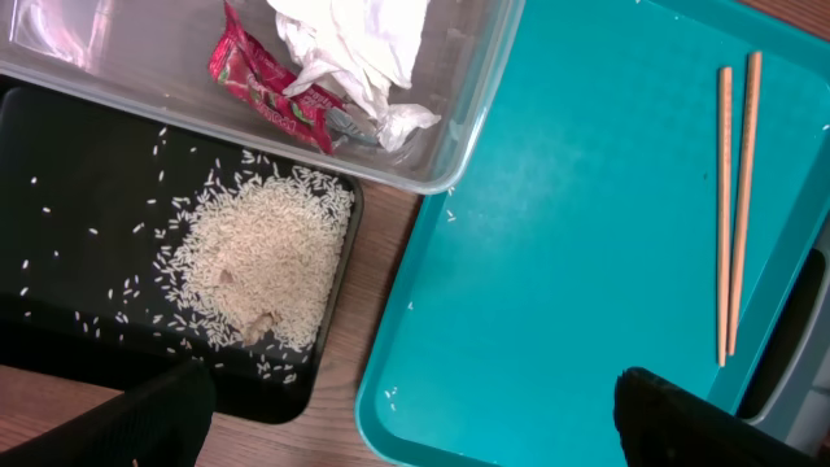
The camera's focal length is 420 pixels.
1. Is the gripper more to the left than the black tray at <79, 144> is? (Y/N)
N
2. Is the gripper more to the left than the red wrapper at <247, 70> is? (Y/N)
N
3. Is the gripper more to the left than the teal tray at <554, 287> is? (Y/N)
Y
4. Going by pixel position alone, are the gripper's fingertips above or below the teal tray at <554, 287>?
below
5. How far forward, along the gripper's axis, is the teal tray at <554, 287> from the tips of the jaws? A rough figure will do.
21 centimetres
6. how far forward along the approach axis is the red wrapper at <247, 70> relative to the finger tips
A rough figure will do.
20 centimetres
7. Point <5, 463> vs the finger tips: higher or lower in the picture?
lower
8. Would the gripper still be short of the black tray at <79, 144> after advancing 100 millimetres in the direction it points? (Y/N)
Y
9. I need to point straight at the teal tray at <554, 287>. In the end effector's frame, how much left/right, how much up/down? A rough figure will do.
right: 11 centimetres, down: 11 centimetres
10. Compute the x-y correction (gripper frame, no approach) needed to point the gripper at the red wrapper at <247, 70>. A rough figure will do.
left: 10 centimetres, up: 5 centimetres
